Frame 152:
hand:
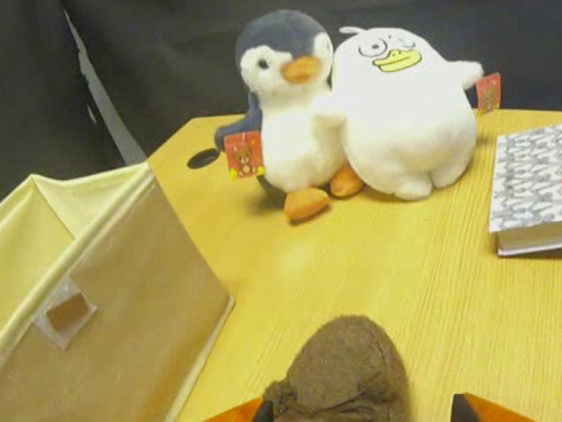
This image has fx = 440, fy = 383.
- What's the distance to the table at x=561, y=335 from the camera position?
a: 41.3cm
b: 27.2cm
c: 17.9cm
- b: 27.2cm
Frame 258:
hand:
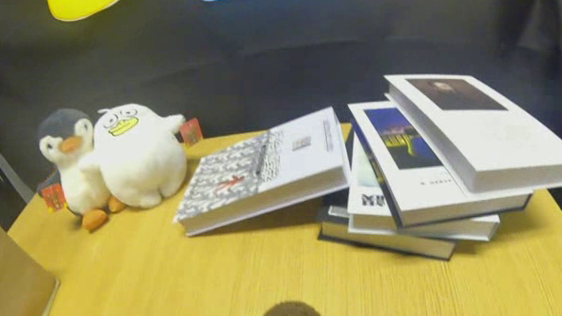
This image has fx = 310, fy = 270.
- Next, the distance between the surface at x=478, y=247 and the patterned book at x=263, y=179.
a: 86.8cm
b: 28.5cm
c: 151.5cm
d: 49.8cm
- b: 28.5cm
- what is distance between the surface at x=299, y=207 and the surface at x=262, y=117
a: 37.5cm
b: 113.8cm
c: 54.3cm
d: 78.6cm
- a: 37.5cm
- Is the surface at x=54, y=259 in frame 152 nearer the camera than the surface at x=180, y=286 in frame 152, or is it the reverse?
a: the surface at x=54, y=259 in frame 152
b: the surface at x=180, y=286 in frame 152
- b: the surface at x=180, y=286 in frame 152
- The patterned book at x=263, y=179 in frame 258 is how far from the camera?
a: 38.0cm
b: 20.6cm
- a: 38.0cm
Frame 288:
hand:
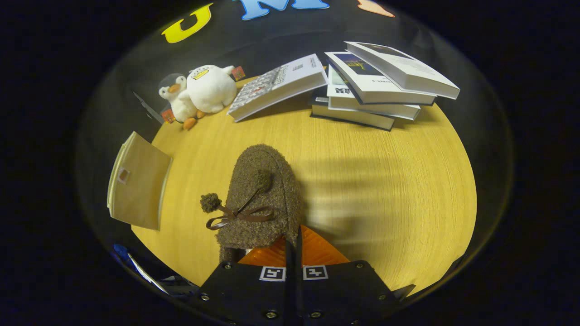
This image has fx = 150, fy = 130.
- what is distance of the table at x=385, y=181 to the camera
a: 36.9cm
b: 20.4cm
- b: 20.4cm
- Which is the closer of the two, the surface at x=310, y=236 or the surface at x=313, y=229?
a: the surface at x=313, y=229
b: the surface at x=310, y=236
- b: the surface at x=310, y=236
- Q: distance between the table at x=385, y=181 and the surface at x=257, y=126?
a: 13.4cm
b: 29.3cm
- b: 29.3cm
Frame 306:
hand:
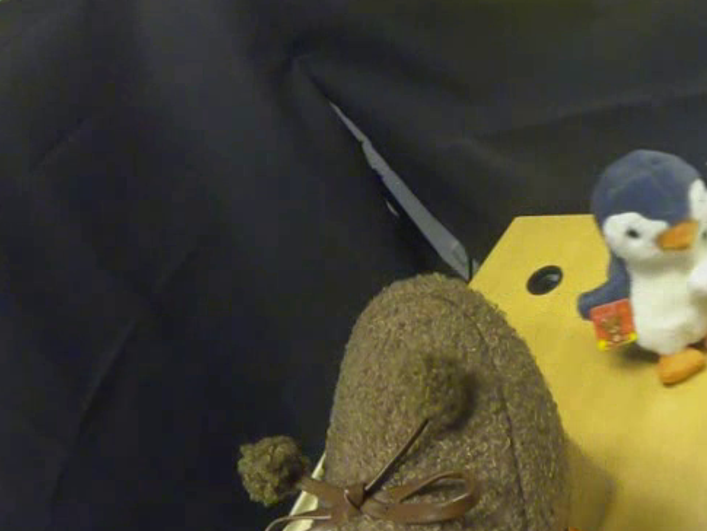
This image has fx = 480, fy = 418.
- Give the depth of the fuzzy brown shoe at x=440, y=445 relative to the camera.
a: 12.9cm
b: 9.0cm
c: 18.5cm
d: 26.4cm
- a: 12.9cm
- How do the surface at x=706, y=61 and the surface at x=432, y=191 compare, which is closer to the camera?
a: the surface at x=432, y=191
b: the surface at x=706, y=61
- b: the surface at x=706, y=61
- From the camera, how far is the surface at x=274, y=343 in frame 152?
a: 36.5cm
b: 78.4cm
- a: 36.5cm
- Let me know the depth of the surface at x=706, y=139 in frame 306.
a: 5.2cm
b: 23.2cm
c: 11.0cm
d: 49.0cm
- d: 49.0cm
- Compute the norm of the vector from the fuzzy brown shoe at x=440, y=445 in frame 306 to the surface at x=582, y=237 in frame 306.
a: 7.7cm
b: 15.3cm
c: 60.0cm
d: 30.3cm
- c: 60.0cm
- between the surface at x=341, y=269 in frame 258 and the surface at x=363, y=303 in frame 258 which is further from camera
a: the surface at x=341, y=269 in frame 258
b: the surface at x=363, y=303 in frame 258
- a: the surface at x=341, y=269 in frame 258
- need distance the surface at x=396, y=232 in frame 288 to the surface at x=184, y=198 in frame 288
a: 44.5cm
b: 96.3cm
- a: 44.5cm
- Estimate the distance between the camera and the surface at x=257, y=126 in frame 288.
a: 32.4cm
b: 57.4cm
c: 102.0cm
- a: 32.4cm
